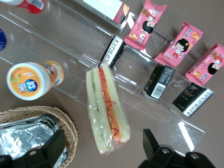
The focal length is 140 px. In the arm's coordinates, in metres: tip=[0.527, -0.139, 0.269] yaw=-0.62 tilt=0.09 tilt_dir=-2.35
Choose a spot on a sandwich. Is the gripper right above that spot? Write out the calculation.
Sandwich: at (106, 110)
Spot straight below the gripper: (107, 112)
Gap right in the image ≈ -0.003 m
Gap up in the image ≈ 0.002 m
Image right, in the arm's axes = (cos(yaw), sin(yaw)) = (cos(-0.62), sin(-0.62)) = (0.814, -0.581)
Image up, in the arm's axes = (-sin(yaw), cos(yaw)) = (0.581, 0.814)
Move = gap right * image right + gap up * image up = -0.003 * (0.814, -0.581) + 0.002 * (0.581, 0.814) = (-0.001, 0.003) m
Goal = tip + move = (0.527, -0.139) + (-0.001, 0.003) = (0.526, -0.136) m
Length of the move = sqrt((-0.001)^2 + 0.003^2) = 0.003 m
Lined up (within 0.02 m)? 0.003 < 0.02, so yes
